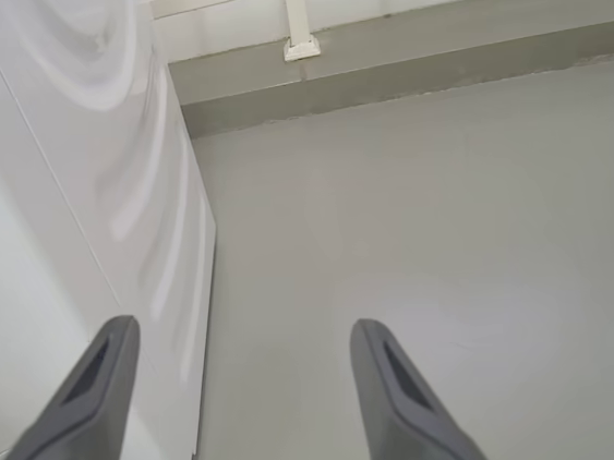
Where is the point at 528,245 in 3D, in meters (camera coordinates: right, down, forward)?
(0.263, 0.020, 0.700)

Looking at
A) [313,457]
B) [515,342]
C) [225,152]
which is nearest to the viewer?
[313,457]

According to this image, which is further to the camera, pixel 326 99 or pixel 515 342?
pixel 326 99

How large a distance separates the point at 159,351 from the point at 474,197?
50.8 cm

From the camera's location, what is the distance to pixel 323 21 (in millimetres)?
1188

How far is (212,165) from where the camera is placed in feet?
3.222

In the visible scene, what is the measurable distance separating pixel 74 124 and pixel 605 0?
1.060 m

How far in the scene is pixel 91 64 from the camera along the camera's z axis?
39.6 cm

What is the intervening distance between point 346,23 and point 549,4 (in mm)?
384

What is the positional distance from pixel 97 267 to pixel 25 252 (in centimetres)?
7.8

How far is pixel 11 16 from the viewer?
288 millimetres

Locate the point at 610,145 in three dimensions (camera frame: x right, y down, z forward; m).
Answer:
(0.425, -0.119, 0.837)

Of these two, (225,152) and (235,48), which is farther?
(235,48)

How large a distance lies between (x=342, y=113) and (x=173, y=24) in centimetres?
39.9

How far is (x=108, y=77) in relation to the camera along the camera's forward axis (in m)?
0.427

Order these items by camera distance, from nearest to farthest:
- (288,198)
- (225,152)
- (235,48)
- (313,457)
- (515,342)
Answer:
(313,457) < (515,342) < (288,198) < (225,152) < (235,48)

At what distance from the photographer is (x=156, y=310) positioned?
1.541 ft

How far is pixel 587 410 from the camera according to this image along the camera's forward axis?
52.0 centimetres

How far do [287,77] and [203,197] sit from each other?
397 mm

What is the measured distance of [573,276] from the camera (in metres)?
0.648

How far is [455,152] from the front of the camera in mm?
887

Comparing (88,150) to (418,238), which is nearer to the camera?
(88,150)

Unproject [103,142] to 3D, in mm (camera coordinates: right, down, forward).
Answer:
(-155, -67, 399)
